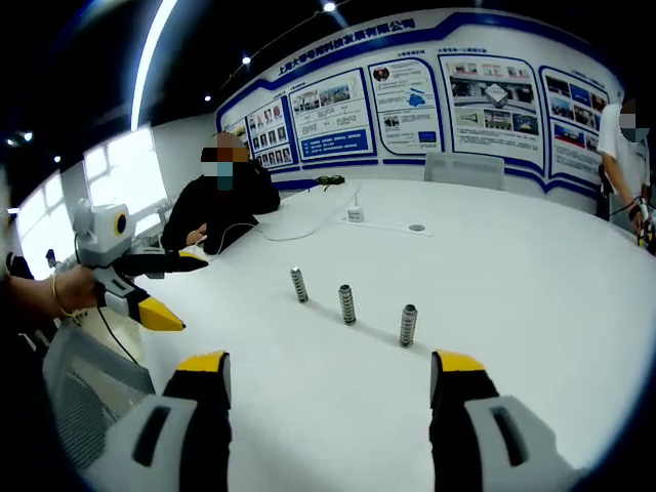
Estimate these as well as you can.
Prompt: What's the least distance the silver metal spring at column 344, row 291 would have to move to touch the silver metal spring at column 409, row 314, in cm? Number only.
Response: 6.5

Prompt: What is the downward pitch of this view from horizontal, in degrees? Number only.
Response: 26

